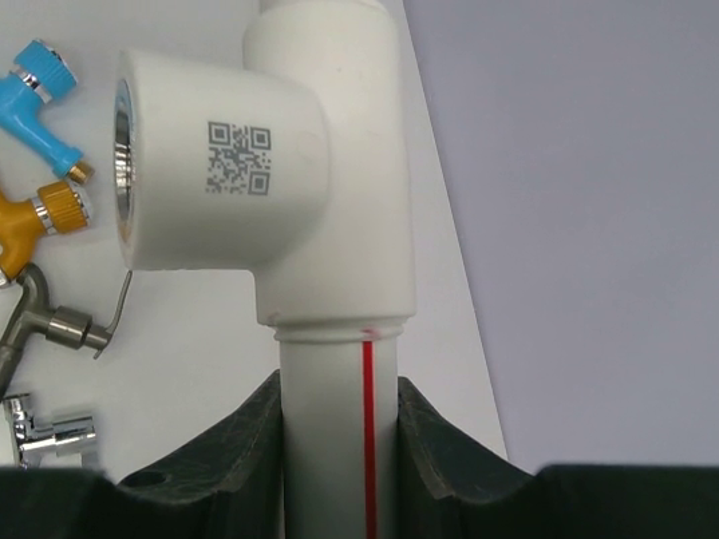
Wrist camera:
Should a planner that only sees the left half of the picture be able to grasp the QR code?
yes

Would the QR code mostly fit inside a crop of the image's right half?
no

